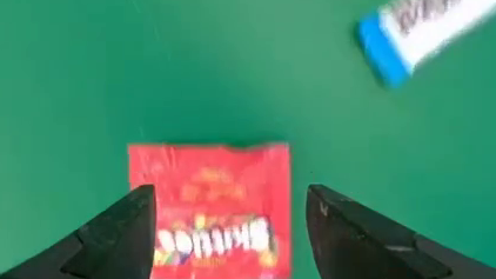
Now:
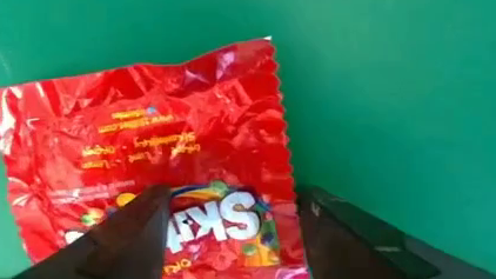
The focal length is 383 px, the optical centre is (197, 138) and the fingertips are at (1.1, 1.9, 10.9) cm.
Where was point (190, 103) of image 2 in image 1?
[243, 170]
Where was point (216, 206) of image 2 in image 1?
[247, 228]
